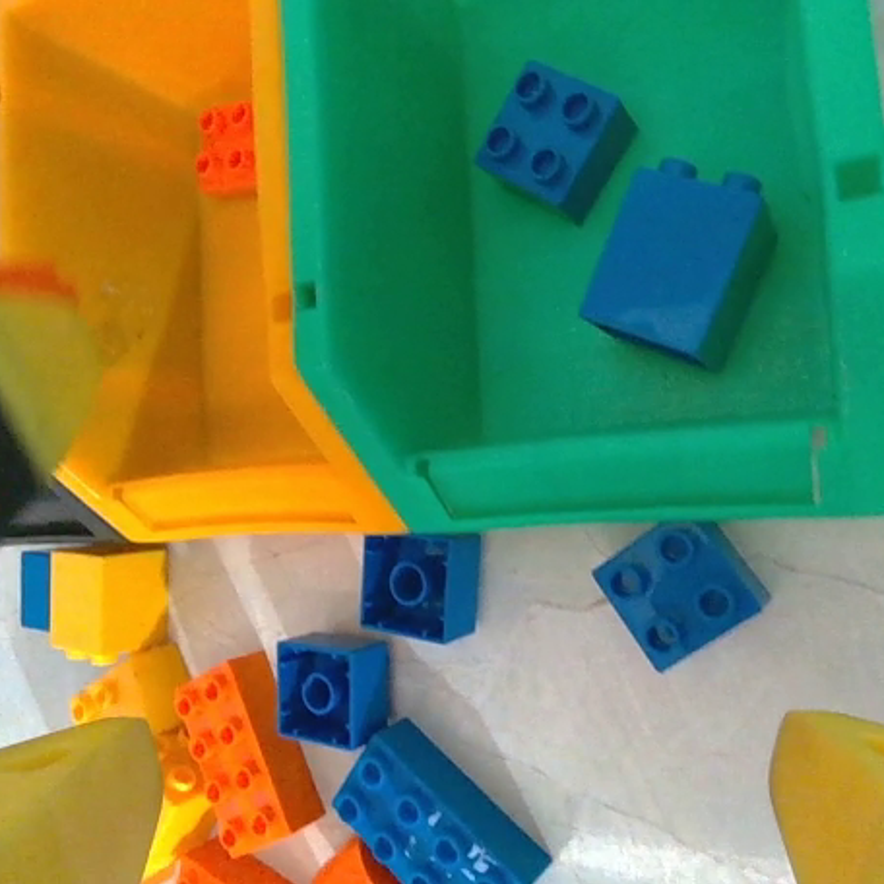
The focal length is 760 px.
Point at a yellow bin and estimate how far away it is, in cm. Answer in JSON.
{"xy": [208, 441], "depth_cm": 29.4}
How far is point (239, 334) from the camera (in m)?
0.289
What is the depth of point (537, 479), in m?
0.186
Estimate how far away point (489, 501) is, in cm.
19.5
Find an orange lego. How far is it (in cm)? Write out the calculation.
Pixel: (262, 795)
Edges: (215, 670), (276, 838)
Size in pixels = √((276 − 215)² + (838 − 670)²) = 179 px
Physical size ≈ 6.1 cm
Depth = focal length × physical size ÷ size in pixels = 760 × 6.1 ÷ 179 = 25.9 cm
